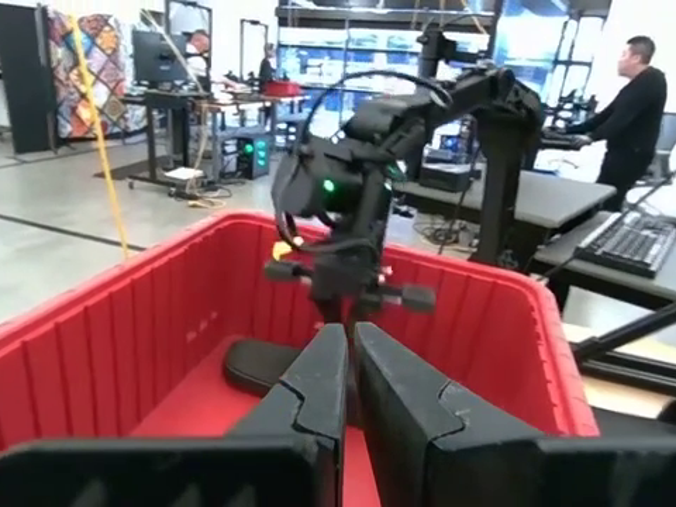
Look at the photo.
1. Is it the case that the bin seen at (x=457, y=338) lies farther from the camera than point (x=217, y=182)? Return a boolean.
false
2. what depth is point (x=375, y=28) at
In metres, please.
5.434 m
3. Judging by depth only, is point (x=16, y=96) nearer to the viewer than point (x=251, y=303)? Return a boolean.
false
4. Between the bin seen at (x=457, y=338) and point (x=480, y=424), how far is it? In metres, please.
0.573 m
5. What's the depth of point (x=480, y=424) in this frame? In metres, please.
0.062 m
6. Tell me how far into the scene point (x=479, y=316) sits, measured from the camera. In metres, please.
0.594 m
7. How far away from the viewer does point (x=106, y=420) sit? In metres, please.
0.437 m
